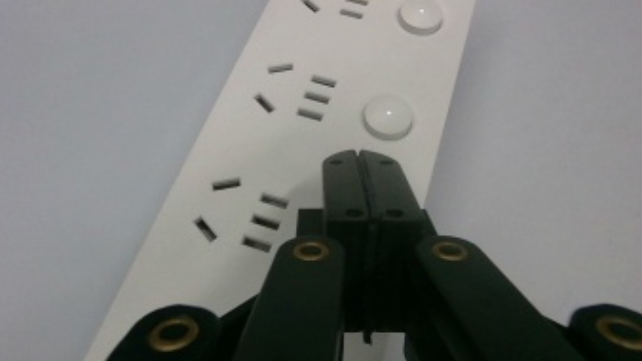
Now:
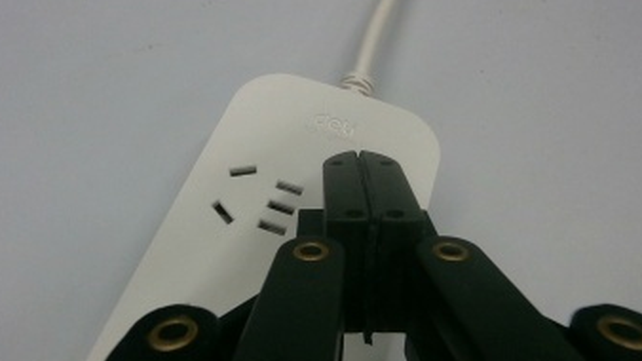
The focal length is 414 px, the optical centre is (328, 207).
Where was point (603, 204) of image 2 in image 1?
[626, 33]
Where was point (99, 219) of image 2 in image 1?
[194, 50]
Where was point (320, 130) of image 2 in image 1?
out of view
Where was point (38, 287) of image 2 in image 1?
[152, 98]
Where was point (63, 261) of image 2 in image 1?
[169, 80]
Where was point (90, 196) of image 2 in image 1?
[184, 35]
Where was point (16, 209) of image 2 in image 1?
[125, 46]
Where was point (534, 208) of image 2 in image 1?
[564, 36]
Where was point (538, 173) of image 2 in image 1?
[567, 11]
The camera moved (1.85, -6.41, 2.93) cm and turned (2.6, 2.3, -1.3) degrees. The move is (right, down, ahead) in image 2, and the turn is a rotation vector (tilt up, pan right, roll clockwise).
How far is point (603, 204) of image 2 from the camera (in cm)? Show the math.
Same point in image 1: (626, 33)
Lens distortion: small
With the camera's turn undone = (626, 33) rotated by (-2.6, -2.3, 1.3) degrees = (600, 65)
Disparity in y = 65 − 204 = -139 px
Pixels from centre = 65 − 207 = -142 px
Depth = (focal length × move down − pixels from centre × move ahead) / disparity = (414 × (-6.41) − (-142) × 2.93) / (-139) = (-2653.74 − (-416.06)) / (-139) = -2237.68 / (-139) = 16.1 cm
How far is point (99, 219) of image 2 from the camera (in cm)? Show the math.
Same point in image 1: (194, 50)
Lens distortion: small
With the camera's turn undone = (194, 50) rotated by (-2.6, -2.3, 1.3) degrees = (181, 66)
Disparity in y = 66 − 219 = -153 px
Pixels from centre = 66 − 207 = -141 px
Depth = (focal length × move down − pixels from centre × move ahead) / disparity = (414 × (-6.41) − (-141) × 2.93) / (-153) = (-2653.74 − (-413.13)) / (-153) = -2240.61 / (-153) = 14.6 cm
